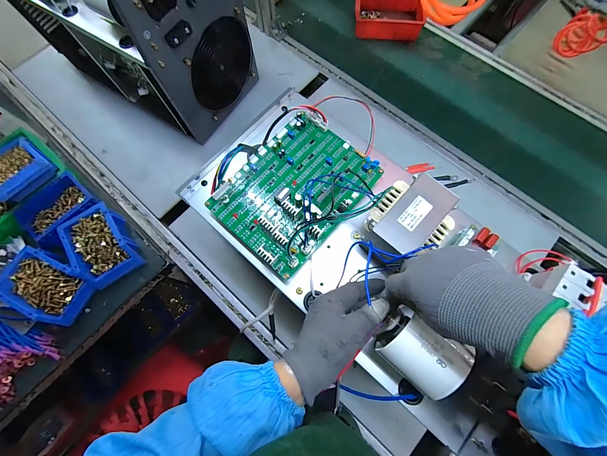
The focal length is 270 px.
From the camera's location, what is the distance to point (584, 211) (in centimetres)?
64.4

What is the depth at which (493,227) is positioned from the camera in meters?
0.666

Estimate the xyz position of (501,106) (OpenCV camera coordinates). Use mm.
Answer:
(535, -329, 737)

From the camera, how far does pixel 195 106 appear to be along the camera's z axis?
0.630m

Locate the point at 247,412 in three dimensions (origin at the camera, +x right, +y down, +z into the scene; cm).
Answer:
(-4.9, 16.3, 24.1)

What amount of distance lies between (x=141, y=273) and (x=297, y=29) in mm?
809

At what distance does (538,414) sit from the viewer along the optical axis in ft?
0.590

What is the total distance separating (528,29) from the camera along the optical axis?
80.2 cm

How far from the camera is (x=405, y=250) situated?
29.8 cm

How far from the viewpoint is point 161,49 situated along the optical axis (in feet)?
1.587

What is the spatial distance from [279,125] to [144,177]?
49.2cm

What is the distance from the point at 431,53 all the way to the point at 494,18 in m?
0.786

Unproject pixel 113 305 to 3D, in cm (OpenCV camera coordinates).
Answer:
(-40.5, 16.6, 58.1)

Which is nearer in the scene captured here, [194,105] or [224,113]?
[194,105]

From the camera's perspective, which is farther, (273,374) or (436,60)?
(436,60)

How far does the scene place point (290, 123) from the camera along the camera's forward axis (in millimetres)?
416

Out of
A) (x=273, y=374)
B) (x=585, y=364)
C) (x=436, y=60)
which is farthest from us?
(x=436, y=60)

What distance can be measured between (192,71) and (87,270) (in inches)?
18.15

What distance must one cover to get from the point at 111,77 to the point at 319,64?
1.778 feet

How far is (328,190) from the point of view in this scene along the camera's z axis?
389 mm

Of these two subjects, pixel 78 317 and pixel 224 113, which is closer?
pixel 78 317

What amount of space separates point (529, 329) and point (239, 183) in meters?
0.349

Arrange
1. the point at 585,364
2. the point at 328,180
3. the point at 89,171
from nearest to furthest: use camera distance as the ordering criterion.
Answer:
the point at 585,364
the point at 328,180
the point at 89,171
